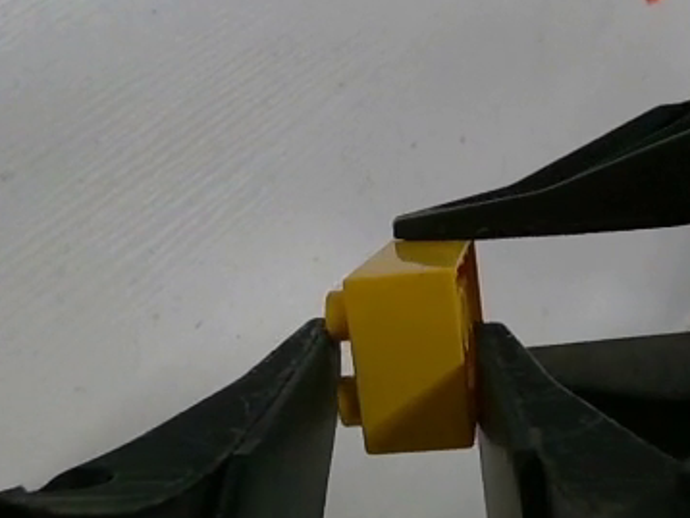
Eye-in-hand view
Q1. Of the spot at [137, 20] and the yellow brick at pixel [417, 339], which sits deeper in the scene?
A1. The more distant is the spot at [137, 20].

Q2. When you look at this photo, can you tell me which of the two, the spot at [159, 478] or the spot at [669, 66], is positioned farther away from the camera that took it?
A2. I think the spot at [669, 66].

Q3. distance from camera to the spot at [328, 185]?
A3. 39.0 cm.

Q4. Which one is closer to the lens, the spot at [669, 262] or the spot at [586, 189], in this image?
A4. The spot at [586, 189] is closer to the camera.

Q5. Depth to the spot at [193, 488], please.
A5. The camera is 7.1 cm from the spot at [193, 488].

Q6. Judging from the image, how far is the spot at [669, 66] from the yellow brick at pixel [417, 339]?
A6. approx 47.8 cm

